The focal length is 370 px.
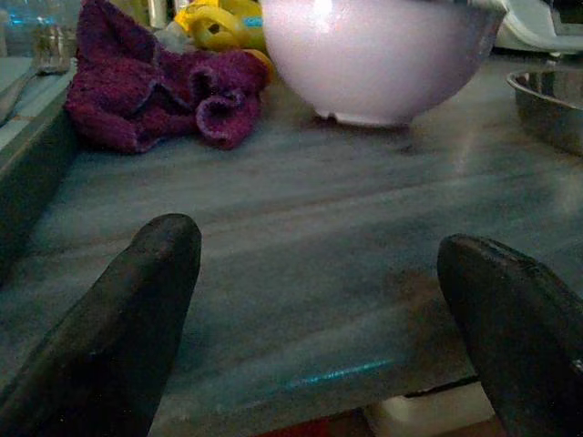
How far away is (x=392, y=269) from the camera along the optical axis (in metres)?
0.12

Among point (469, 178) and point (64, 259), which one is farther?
point (469, 178)

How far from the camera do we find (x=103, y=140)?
180 mm

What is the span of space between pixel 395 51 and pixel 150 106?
127 millimetres

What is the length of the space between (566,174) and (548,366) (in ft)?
0.51

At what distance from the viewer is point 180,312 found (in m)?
0.09

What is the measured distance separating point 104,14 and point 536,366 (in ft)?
0.87

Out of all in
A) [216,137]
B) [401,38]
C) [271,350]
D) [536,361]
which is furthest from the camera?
[216,137]

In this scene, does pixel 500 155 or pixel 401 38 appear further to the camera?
pixel 500 155

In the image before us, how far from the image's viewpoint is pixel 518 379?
0.07 metres

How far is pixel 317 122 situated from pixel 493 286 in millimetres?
172

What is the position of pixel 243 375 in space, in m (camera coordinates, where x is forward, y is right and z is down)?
(0.084, -0.011, 0.036)

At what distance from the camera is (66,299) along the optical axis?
9.9cm

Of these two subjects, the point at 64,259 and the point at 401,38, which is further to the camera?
the point at 401,38

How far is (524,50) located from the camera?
547 millimetres

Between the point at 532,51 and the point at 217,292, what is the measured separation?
638mm

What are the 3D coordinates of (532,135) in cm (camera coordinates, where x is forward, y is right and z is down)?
(22.1, 14.5, -4.9)

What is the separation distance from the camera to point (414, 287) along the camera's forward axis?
109mm

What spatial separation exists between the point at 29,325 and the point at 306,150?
0.14 meters

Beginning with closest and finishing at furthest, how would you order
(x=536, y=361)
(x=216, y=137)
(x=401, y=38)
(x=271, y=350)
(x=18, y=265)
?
(x=536, y=361) → (x=271, y=350) → (x=18, y=265) → (x=401, y=38) → (x=216, y=137)

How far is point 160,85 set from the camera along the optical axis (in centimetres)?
20.4

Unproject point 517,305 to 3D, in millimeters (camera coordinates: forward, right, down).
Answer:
(68, 42, 17)

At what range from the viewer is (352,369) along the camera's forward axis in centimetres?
8.8
